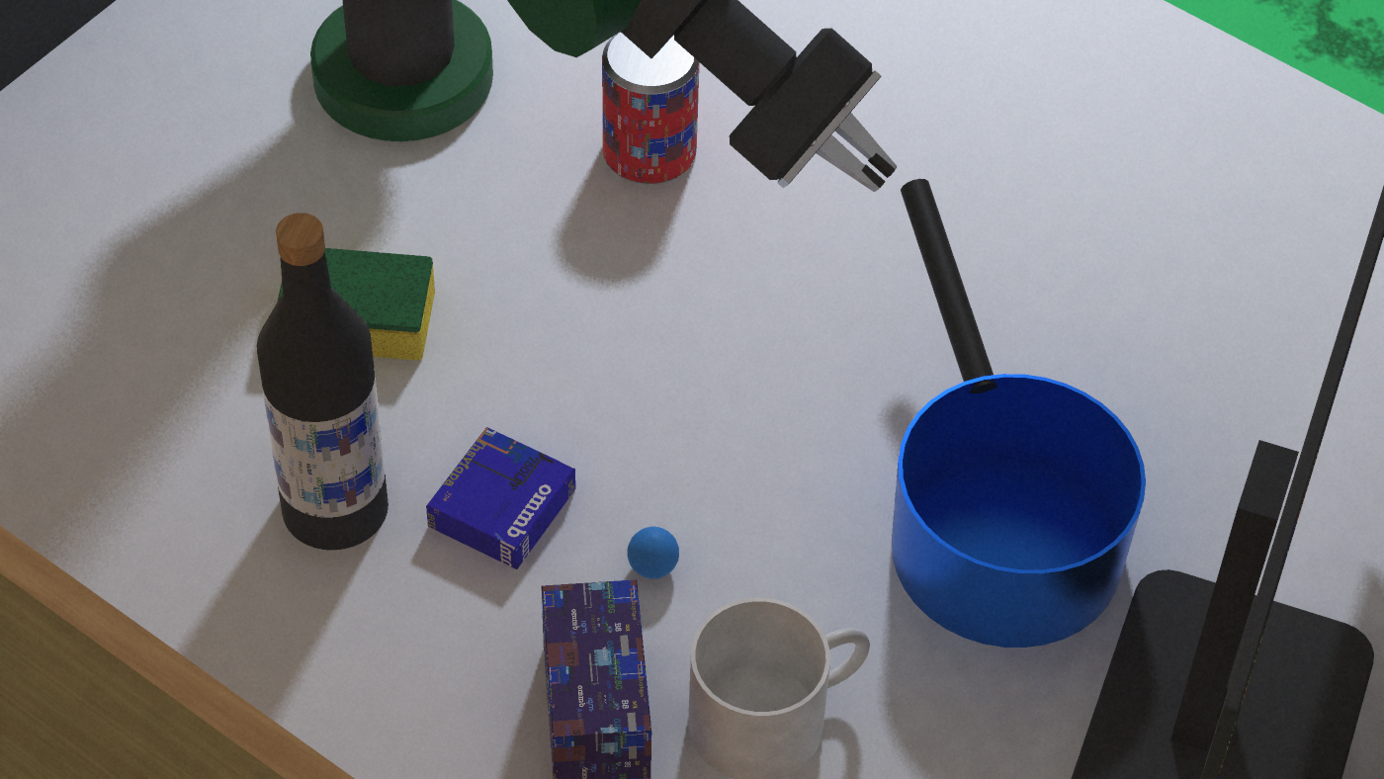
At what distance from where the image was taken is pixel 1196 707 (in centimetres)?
194.3

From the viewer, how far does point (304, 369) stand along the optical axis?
1922 mm

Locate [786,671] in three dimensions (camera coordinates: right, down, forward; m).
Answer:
(0.065, 0.194, 2.014)

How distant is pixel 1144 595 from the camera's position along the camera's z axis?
2055 millimetres

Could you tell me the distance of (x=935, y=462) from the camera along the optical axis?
2110 mm

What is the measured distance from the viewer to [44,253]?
2.24 metres

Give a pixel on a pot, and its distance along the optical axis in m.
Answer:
(1007,485), 2.118 m

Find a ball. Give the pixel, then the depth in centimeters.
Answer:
(652,553), 204.0 centimeters

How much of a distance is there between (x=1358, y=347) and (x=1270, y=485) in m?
0.46

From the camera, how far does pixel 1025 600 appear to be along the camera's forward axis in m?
1.99

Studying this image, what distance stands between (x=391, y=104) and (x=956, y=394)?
1.741 feet

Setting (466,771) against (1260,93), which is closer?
(466,771)

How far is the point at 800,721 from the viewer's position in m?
1.92

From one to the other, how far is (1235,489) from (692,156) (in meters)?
0.50

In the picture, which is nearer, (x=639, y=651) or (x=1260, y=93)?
(x=639, y=651)

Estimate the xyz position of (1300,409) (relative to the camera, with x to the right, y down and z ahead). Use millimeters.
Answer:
(450, 15, 2171)

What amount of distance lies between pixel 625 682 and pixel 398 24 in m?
0.60

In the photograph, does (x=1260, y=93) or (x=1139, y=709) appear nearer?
(x=1139, y=709)

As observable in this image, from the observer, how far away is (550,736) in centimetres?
198.2
